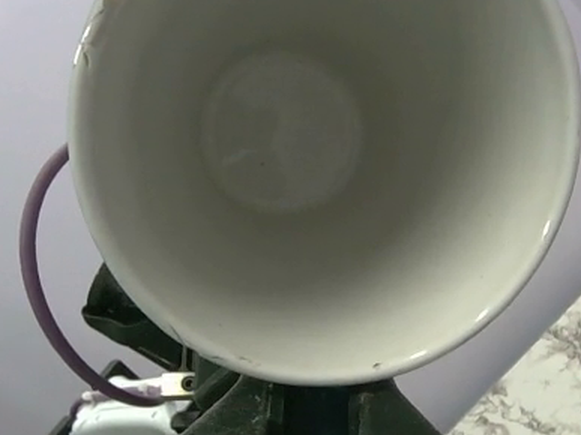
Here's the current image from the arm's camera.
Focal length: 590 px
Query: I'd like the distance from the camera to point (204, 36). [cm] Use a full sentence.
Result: From the lens, point (204, 36) is about 12.0 cm away.
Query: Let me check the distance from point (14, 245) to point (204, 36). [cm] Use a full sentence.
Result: distance from point (14, 245) to point (204, 36) is roughly 76.2 cm
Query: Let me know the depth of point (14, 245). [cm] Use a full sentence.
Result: In camera coordinates, point (14, 245) has a depth of 80.0 cm.
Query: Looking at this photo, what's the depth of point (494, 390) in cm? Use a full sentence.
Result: Seen from the camera, point (494, 390) lies at a depth of 83.5 cm.
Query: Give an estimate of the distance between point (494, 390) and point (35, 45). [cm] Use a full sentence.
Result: The distance separating point (494, 390) and point (35, 45) is roughly 77.8 cm.
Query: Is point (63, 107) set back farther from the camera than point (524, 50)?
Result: yep
